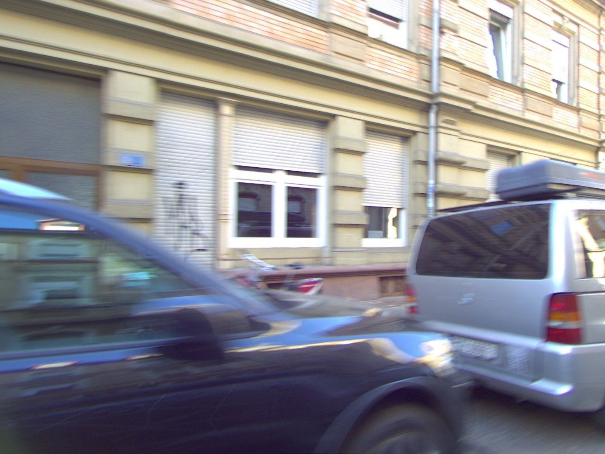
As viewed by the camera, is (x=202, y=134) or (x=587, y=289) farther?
(x=202, y=134)

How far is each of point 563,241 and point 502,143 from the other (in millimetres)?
7464

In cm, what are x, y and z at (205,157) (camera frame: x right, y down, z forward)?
(-154, -105, 601)

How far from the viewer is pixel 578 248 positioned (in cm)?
273

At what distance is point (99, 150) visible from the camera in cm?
534

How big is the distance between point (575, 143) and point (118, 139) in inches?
475

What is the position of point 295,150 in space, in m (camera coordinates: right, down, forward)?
(-0.12, -1.33, 6.79)

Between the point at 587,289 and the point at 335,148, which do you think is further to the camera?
the point at 335,148

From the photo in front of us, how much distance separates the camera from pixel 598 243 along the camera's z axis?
9.65 ft

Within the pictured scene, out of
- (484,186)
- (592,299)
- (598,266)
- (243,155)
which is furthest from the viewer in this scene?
(484,186)

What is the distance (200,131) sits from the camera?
596cm

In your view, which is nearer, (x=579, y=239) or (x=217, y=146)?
(x=579, y=239)

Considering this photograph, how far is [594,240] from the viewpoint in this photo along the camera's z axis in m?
2.93

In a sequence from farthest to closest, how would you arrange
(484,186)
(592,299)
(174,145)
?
(484,186), (174,145), (592,299)

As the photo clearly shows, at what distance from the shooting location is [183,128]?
588 cm

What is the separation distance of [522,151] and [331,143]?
19.4 ft

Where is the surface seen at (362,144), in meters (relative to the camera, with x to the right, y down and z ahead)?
(1.15, -1.51, 7.03)

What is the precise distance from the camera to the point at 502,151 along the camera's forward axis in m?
9.43

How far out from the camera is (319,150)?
7039mm

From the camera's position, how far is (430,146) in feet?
25.5

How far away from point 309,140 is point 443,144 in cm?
310

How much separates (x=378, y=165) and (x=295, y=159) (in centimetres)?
196

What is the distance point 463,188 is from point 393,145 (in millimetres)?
1812
